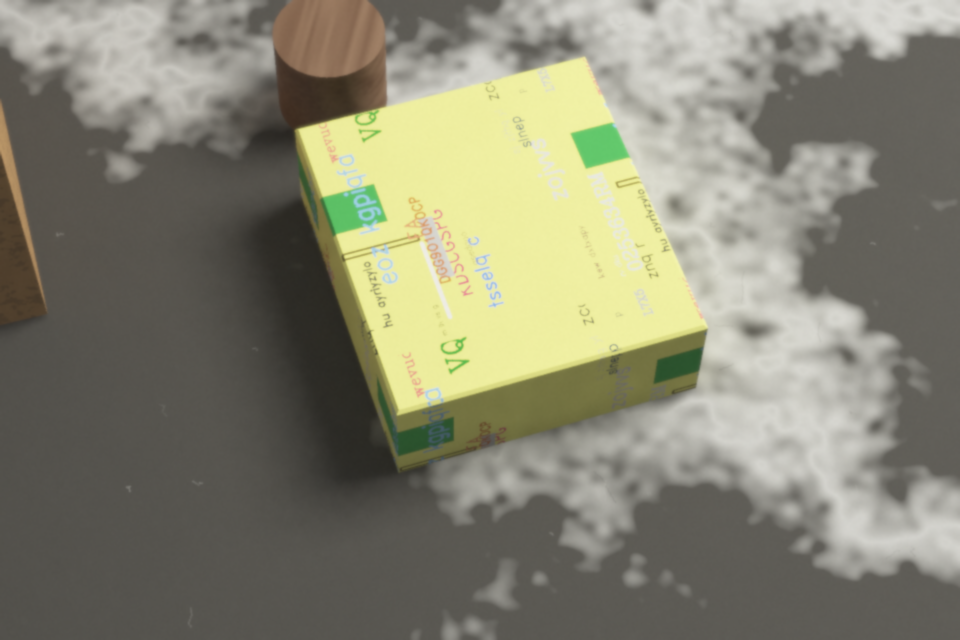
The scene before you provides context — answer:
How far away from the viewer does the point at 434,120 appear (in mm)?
527

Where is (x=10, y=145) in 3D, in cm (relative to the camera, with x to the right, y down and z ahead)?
(-12.1, -4.5, 55.6)

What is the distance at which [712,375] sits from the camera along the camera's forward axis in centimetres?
52.4

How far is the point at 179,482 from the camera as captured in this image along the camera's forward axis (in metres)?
0.506

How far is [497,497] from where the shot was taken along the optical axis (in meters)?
0.505

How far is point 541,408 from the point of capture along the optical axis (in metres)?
0.504

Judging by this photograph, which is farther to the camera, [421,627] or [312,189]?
[312,189]

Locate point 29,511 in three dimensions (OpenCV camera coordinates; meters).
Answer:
(-0.105, 0.045, 0.501)

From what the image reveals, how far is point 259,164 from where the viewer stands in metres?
0.555

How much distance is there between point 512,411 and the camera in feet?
1.641

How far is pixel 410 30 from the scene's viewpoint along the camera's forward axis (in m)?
0.579

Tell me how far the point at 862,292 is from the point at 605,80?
0.091 meters

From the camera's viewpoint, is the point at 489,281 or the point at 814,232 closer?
the point at 489,281

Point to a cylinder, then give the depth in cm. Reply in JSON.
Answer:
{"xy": [329, 60], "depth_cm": 53.9}

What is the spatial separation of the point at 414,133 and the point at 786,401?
111 millimetres

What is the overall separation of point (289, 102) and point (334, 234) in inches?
2.27

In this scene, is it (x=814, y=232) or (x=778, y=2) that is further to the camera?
(x=778, y=2)

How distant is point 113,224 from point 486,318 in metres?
0.108
